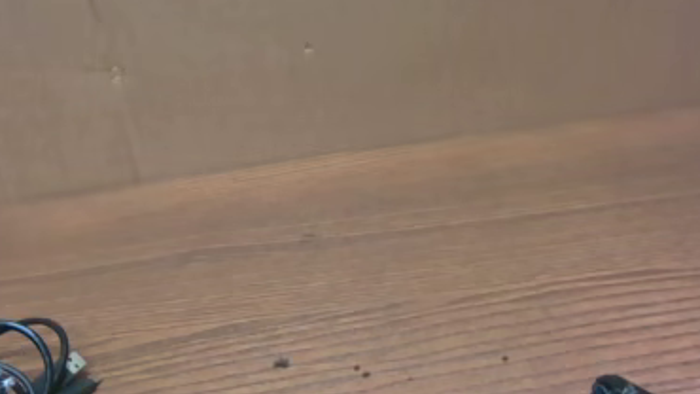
[request] Find the distance between pixel x=40, y=324 and the brown cardboard wall located at x=350, y=12.
[reply] About 38.3 cm.
[request] At what distance from the camera does the brown cardboard wall located at x=350, y=12 appear?
[reply] About 58.3 cm.
[request] Which is nearer to us in this shot, pixel x=472, y=218 or pixel x=324, y=186?
[reply] That would be pixel x=472, y=218.
[request] Depth reading at pixel x=86, y=326?
[reply] I'd say 42.0 cm.
[request] Depth-wise, which is further back, pixel x=27, y=262 or pixel x=40, y=324?
[reply] Pixel x=27, y=262 is deeper.
